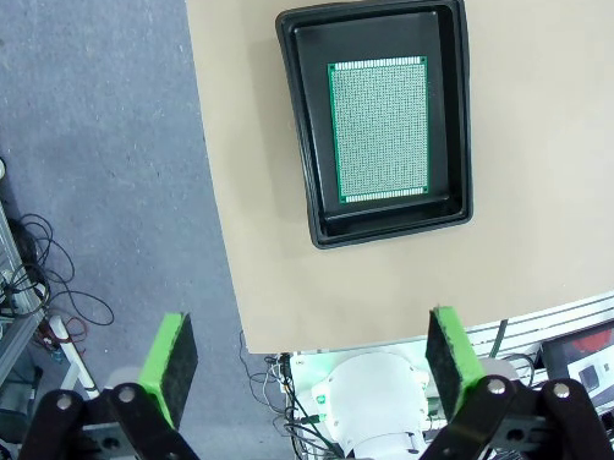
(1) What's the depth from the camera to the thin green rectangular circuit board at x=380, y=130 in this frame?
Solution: About 35.6 cm.
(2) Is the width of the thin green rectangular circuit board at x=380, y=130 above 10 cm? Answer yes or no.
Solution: No
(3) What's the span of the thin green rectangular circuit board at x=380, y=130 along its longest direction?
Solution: About 11.7 cm.
